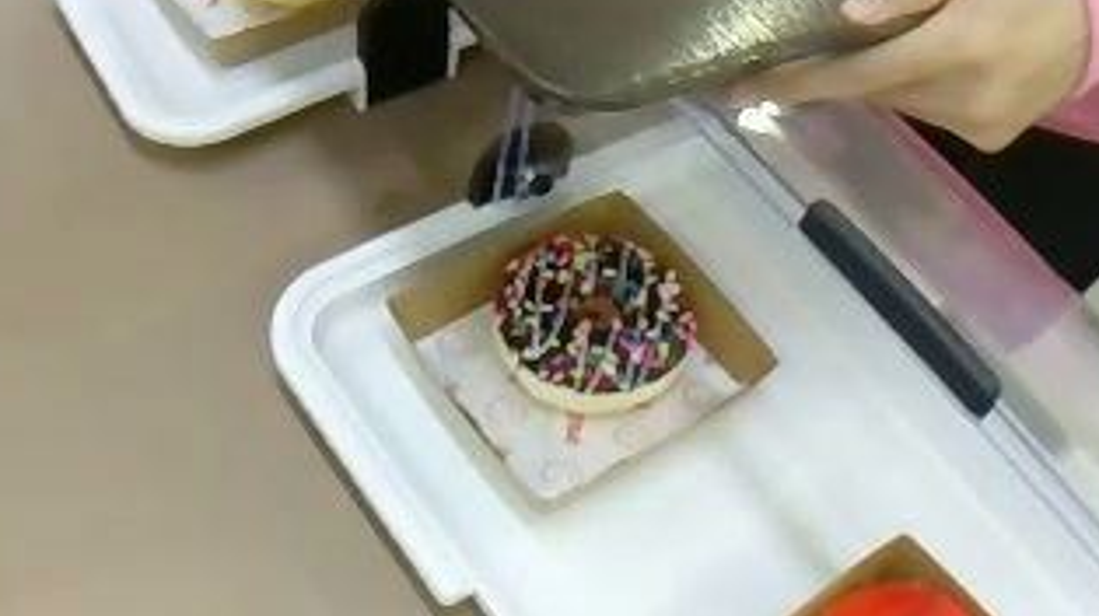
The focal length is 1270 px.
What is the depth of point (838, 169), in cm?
45.2
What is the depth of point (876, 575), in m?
0.56
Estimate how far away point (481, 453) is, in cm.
56.9
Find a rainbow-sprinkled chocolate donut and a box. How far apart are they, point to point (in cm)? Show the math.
Rainbow-sprinkled chocolate donut: pixel (589, 313), depth: about 58.9 cm
Box: pixel (456, 285), depth: about 60.3 cm
Offset in the image plane: about 6.6 cm
Depth offset = 60.3 - 58.9 = 1.4 cm
Total distance = sqrt(offset in the image plane^2 + depth offset^2) = sqrt(6.6^2 + 1.4^2) = 6.7 cm
